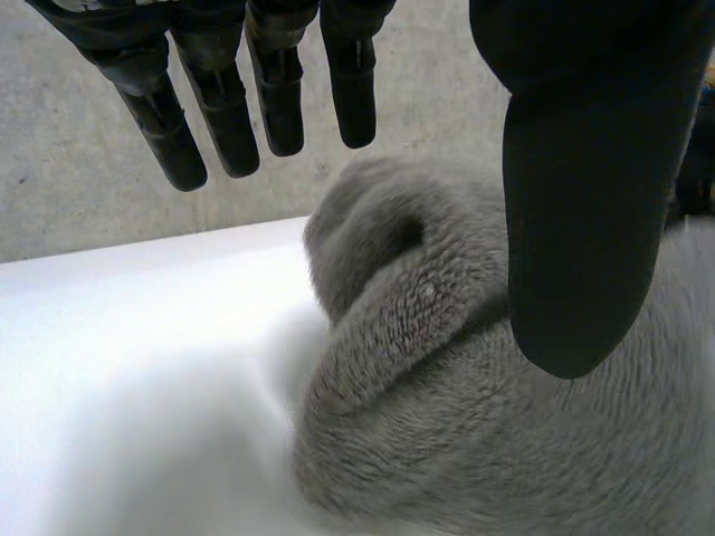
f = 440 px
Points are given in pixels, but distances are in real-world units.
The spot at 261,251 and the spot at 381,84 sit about 0.38 meters from each other.
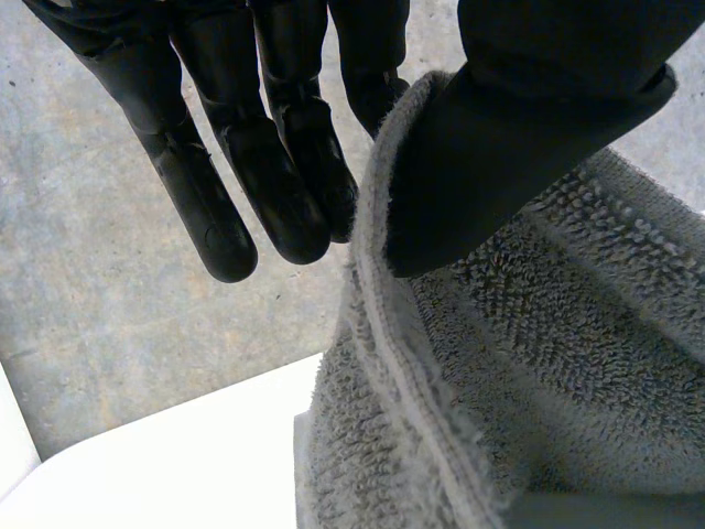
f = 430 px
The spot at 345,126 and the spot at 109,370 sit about 0.48 meters from each other.
